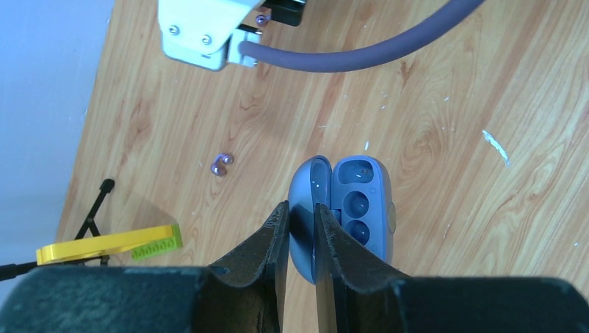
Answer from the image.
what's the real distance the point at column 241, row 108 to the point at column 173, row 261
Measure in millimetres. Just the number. 226
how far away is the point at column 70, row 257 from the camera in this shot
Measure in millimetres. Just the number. 338
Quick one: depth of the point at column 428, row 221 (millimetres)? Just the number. 267
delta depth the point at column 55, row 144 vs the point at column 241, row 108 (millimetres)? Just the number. 161
